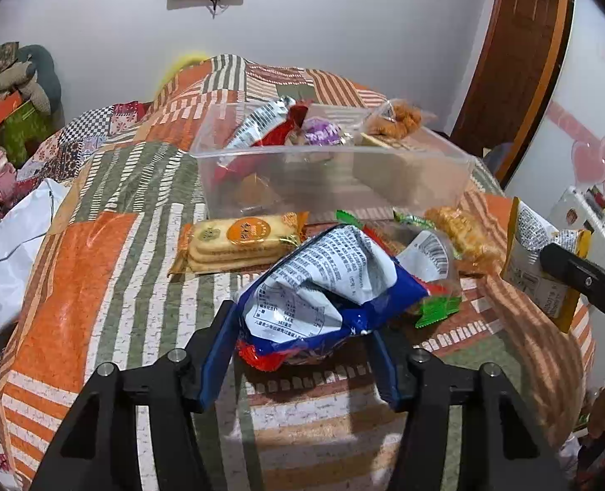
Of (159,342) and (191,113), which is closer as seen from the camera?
(159,342)

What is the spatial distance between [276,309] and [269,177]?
0.110 metres

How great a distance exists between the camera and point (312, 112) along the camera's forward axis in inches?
11.38

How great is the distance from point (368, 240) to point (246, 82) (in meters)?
0.583

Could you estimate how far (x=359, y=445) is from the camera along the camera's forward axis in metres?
0.101

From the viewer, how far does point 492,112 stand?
1.421 m

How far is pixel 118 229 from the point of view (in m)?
0.201

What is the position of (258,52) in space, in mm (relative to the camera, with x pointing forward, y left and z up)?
(1163, 251, 1105)

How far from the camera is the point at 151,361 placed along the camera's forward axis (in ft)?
0.412

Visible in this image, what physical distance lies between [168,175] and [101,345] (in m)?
0.191

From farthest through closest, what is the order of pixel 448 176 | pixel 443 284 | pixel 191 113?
pixel 191 113, pixel 448 176, pixel 443 284

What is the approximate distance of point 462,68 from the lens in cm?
148.5

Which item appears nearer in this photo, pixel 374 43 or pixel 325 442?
pixel 325 442

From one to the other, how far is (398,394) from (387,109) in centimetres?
29.2

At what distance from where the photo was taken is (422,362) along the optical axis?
0.070 meters

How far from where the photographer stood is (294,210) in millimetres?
208

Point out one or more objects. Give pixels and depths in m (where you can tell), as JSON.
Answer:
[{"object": "biscuit pack", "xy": [240, 241], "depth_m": 0.173}, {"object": "clear bin", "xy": [332, 174]}]

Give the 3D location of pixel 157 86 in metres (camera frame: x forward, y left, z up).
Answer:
(1.092, 0.834, 0.909)
